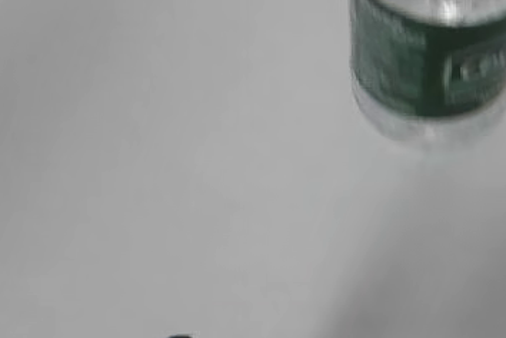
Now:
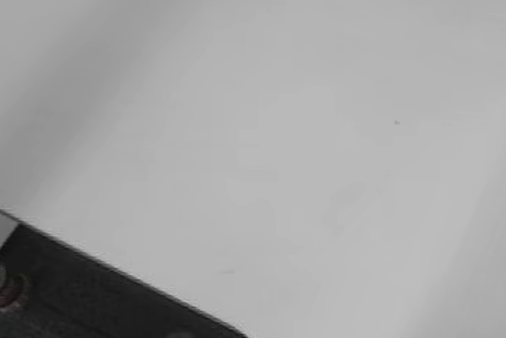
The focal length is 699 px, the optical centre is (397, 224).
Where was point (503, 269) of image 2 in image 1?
out of view
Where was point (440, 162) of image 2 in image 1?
out of view
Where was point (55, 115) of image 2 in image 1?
out of view
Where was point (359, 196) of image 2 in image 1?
out of view
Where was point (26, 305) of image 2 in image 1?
out of view
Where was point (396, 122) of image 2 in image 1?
out of view
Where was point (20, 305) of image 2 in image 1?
out of view
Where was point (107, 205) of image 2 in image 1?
out of view
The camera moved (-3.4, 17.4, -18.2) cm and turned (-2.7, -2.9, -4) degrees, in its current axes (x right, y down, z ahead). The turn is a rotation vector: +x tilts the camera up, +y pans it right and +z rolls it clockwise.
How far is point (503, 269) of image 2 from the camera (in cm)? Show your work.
Match in image 1: out of view, so can't triangulate
Depth by eye ~ 35.6 cm
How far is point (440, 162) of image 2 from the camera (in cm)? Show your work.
Match in image 1: out of view, so can't triangulate
Depth by eye ~ 37.9 cm
